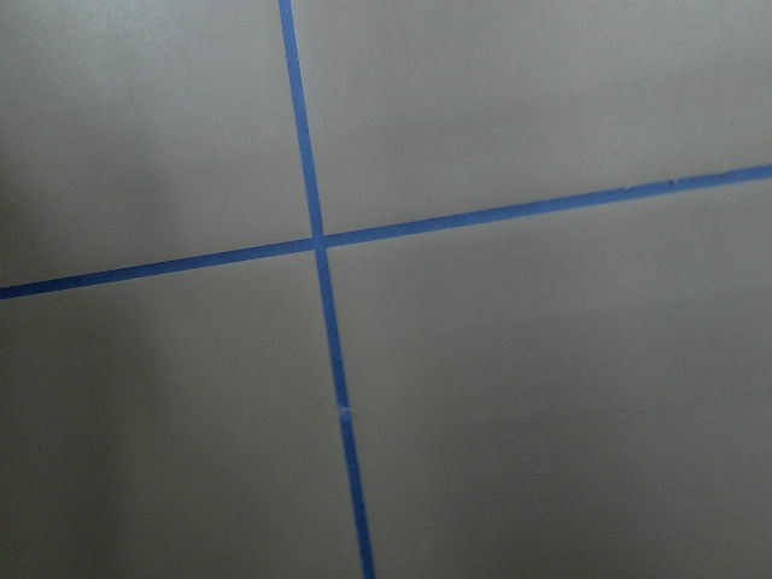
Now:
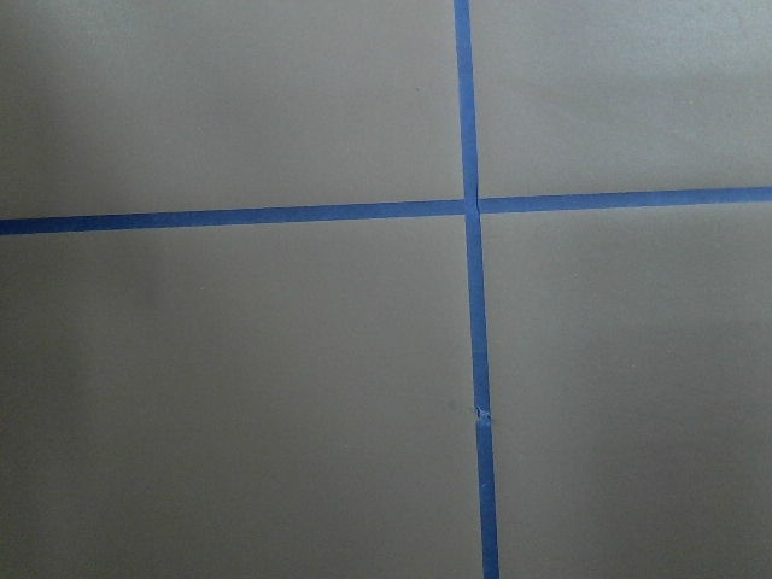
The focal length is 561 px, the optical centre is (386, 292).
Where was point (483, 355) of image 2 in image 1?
[339, 362]
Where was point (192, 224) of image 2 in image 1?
[112, 283]
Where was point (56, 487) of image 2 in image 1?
[42, 488]
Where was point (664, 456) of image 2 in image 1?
[493, 431]
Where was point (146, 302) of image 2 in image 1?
[87, 345]
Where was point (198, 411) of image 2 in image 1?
[132, 424]
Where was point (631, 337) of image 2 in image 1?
[457, 335]
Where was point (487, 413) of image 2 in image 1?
[347, 408]
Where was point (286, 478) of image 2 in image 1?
[200, 470]
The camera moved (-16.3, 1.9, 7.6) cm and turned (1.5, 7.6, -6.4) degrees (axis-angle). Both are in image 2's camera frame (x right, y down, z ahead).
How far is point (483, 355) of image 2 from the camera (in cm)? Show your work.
Same point in image 1: (339, 362)
Lens distortion: small
Without the rotation = (339, 362) rotated by (-1.5, -7.6, 6.4) degrees = (254, 369)
Parallax in x = 254 - 483 = -229 px
Pixels from centre = 254 - 386 = -132 px
Depth = (focal length * move right - pixels from centre * move ahead) / parallax = (561 * (-16.3) - (-132) * 7.6) / (-229) = (-9144.3 - (-1003.2)) / (-229) = -8141.1 / (-229) = 35.6 cm
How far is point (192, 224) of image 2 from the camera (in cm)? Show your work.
Same point in image 1: (112, 283)
Lens distortion: small
Without the rotation = (112, 283) rotated by (-1.5, -7.6, 6.4) degrees = (15, 260)
Parallax in x = 15 - 192 = -177 px
Pixels from centre = 15 - 386 = -371 px
Depth = (focal length * move right - pixels from centre * move ahead) / parallax = (561 * (-16.3) - (-371) * 7.6) / (-177) = (-9144.3 - (-2819.6)) / (-177) = -6324.7 / (-177) = 35.7 cm
